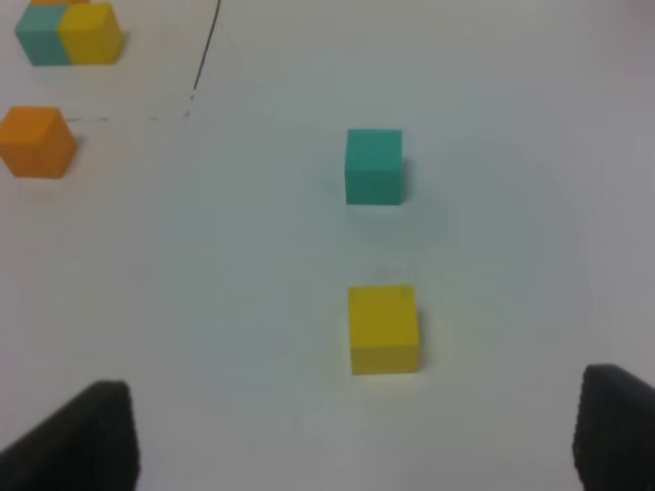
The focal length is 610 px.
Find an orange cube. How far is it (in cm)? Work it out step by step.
Position in the image: (37, 141)
Opposite edges: (38, 107), (38, 177)
Size in the image = 177 − 107 = 70 px
Actual size ≈ 5.3 cm
Depth = focal length × actual size ÷ size in the image = 610 × 5.3 ÷ 70 = 46.2 cm
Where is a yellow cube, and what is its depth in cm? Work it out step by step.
Position in the image: (383, 327)
Opposite edges: (383, 287), (386, 374)
Size in the image = √((386 − 383)² + (374 − 287)²) = 87 px
Actual size ≈ 5.2 cm
Depth = focal length × actual size ÷ size in the image = 610 × 5.2 ÷ 87 = 36.5 cm
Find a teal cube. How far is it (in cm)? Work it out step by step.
Position in the image: (375, 166)
Opposite edges: (375, 129), (375, 205)
Size in the image = 205 − 129 = 76 px
Actual size ≈ 5.5 cm
Depth = focal length × actual size ÷ size in the image = 610 × 5.5 ÷ 76 = 44.1 cm
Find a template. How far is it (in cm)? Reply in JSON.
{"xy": [70, 33], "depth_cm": 54.1}
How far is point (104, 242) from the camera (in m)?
0.448
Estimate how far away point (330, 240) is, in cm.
43.8
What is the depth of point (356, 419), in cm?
35.5
